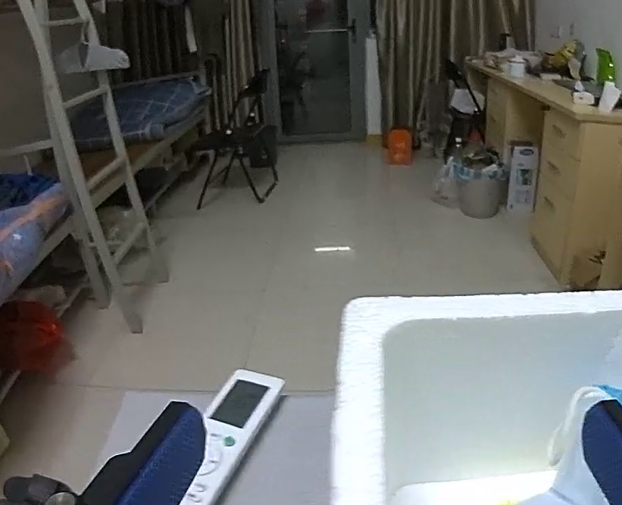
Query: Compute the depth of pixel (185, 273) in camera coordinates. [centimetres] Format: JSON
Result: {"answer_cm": 212.7}
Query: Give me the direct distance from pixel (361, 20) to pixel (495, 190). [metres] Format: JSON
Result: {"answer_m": 1.935}
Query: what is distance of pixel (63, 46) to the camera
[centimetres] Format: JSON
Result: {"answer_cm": 157.8}
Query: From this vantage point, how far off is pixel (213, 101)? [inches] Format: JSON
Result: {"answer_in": 137.3}
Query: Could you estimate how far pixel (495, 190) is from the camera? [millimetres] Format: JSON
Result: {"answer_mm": 2304}
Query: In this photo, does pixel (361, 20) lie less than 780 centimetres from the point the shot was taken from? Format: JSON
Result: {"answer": true}
